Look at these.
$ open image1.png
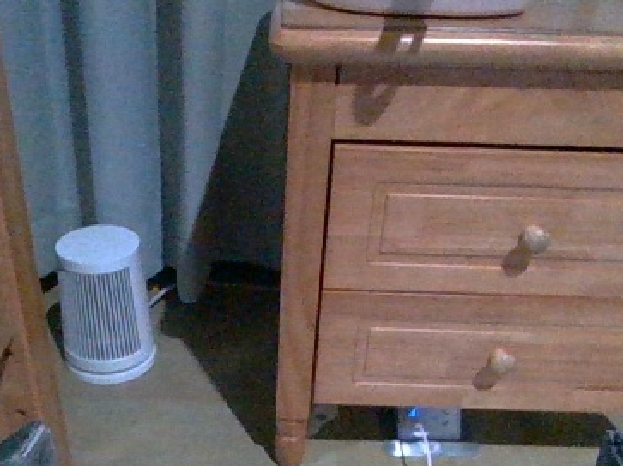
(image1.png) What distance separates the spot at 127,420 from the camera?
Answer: 870 millimetres
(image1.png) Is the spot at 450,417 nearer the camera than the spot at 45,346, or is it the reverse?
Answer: The spot at 45,346
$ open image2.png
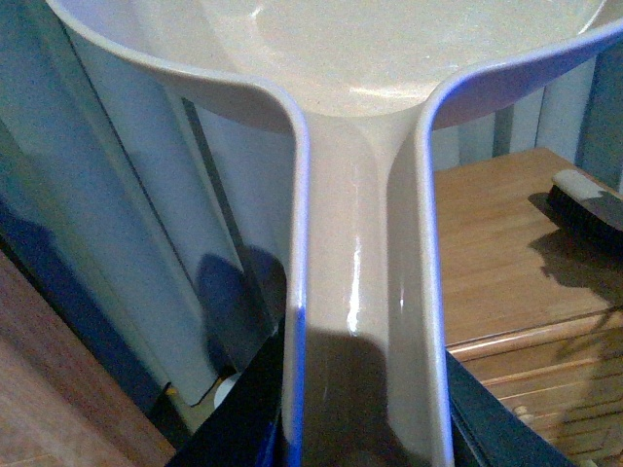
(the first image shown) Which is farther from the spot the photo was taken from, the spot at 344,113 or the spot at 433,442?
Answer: The spot at 433,442
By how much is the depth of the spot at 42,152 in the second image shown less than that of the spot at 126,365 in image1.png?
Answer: 300 millimetres
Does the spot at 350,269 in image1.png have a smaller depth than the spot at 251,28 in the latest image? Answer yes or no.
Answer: No
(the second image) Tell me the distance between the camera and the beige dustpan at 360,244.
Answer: 94 millimetres
